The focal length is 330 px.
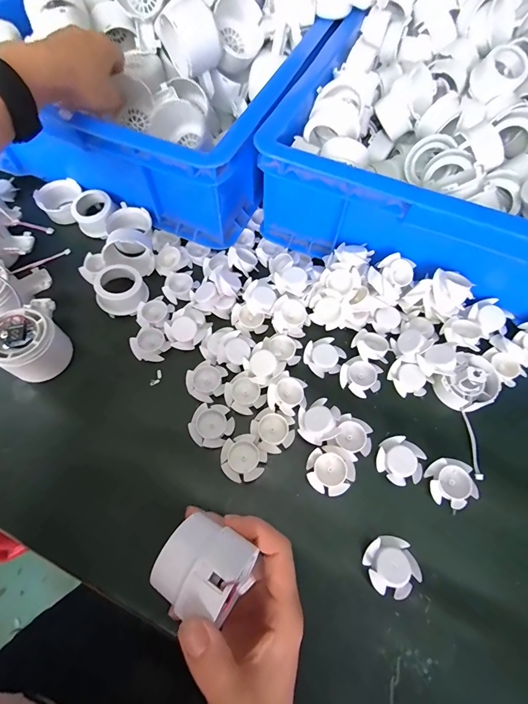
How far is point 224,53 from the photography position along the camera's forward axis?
384mm

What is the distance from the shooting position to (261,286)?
1.186 feet

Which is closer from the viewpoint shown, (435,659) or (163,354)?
(435,659)

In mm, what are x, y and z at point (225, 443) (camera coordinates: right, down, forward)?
(-35, 84, 305)

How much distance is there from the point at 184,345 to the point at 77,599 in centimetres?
39.8

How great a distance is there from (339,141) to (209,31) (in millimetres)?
190

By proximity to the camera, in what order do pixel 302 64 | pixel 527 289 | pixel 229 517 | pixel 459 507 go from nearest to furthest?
pixel 229 517
pixel 459 507
pixel 527 289
pixel 302 64

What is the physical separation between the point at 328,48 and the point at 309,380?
1.253ft

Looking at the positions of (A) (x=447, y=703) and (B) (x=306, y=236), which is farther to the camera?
(B) (x=306, y=236)

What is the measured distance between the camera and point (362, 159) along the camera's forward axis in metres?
0.32

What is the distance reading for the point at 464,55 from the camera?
0.40 m

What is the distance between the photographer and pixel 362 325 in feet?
1.18

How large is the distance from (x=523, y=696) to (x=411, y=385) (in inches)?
9.37

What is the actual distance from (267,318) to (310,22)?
1.222ft

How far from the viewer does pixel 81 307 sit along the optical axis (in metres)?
0.37

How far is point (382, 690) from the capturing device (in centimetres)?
24.1

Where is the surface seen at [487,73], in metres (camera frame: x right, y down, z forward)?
(0.252, -0.314, 0.377)

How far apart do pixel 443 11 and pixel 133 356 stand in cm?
54.3

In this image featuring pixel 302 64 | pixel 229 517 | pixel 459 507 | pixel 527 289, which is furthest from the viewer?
pixel 302 64

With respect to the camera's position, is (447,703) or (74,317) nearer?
(447,703)

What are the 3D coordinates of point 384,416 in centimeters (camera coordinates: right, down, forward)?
(11.9, 6.4, 32.8)

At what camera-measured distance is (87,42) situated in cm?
29.3

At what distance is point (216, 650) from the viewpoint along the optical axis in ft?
0.57
